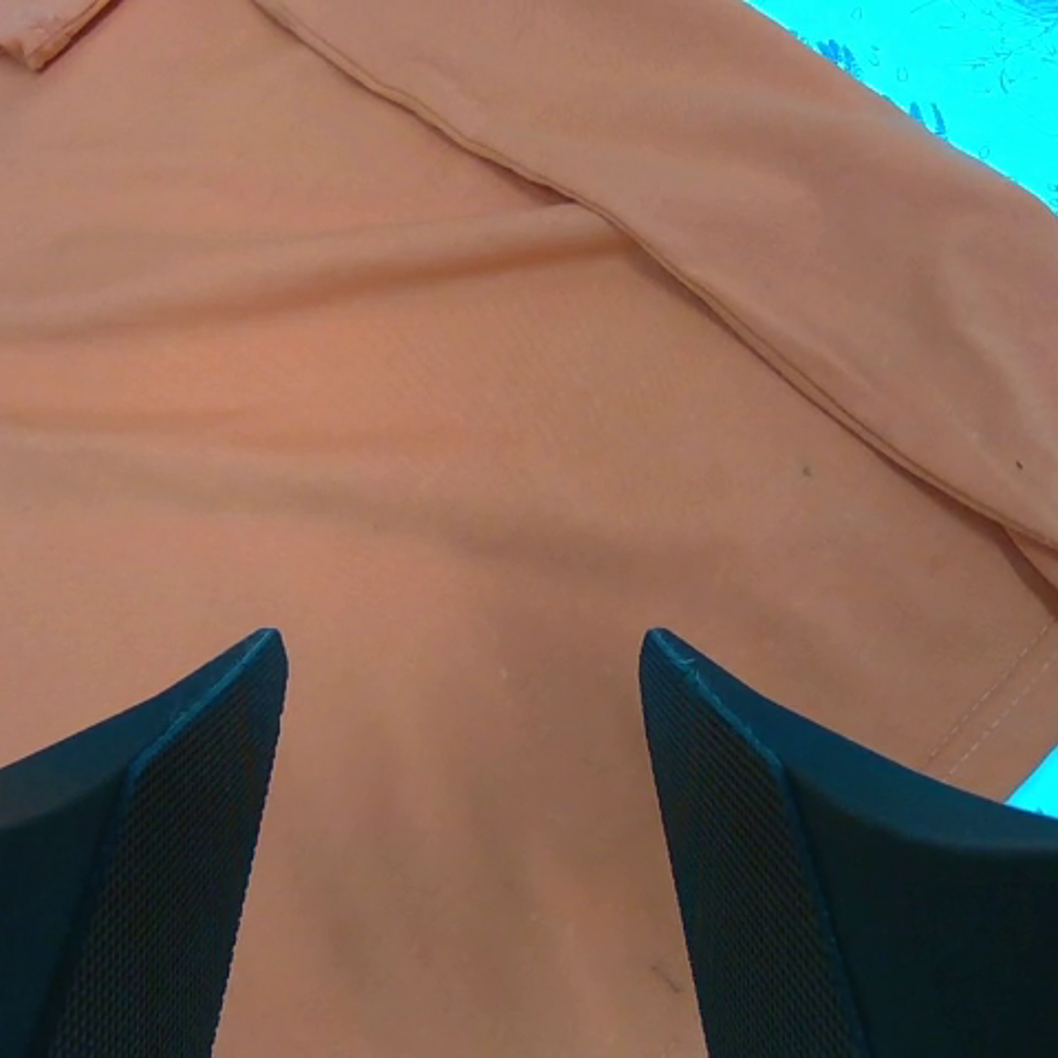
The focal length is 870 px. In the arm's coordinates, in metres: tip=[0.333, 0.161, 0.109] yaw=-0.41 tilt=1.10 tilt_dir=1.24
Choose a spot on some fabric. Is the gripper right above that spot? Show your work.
Fabric: pixel (166, 351)
Where the gripper would land: (516, 683)
Offset right in the image: about -0.112 m
Offset up in the image: about 0.105 m
Image right, in the arm's axes = (cos(yaw), sin(yaw)) = (cos(-0.41), sin(-0.41)) = (0.917, -0.399)
Image up, in the arm's axes = (-sin(yaw), cos(yaw)) = (0.399, 0.917)
Move = offset right * image right + offset up * image up = -0.112 * (0.917, -0.399) + 0.105 * (0.399, 0.917) = (-0.061, 0.141) m
Goal = tip + move = (0.333, 0.161) + (-0.061, 0.141) = (0.272, 0.302) m
Distance to move = sqrt((-0.061)^2 + 0.141^2) = 0.154 m
Lined up (within 0.02 m)? 0.154 >= 0.02, so no
